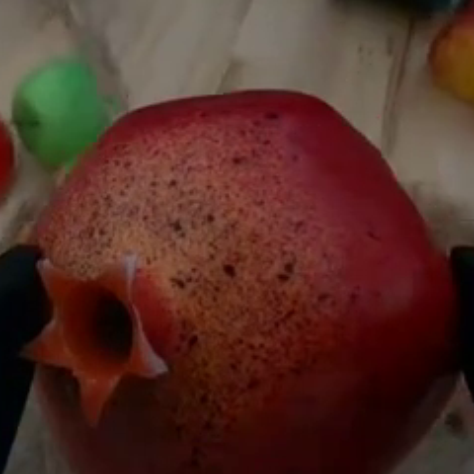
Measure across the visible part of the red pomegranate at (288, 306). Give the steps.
Real size: about 5.8 cm
Edge pixels: (52, 306), (453, 306)
Apparent size = 453 - 52 = 401 px
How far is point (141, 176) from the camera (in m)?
0.093
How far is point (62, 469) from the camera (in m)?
0.381
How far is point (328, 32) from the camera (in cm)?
56.9
